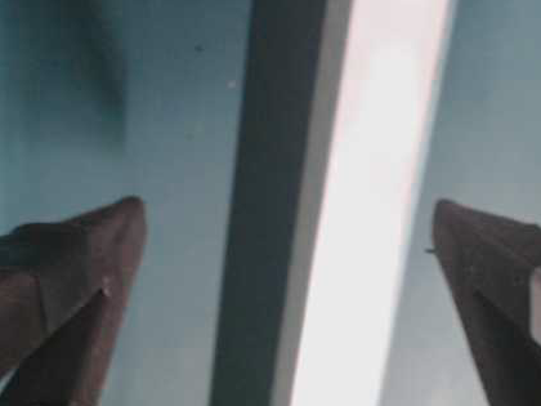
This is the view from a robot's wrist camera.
Input: Quick one: depth of pixel (464, 377)?
Output: 20.6cm
Input: I'd like to know the distance between pixel (424, 188) and pixel (162, 299).
Output: 6.6cm
Input: Camera-to-pixel (424, 188) range?
Output: 18.8cm
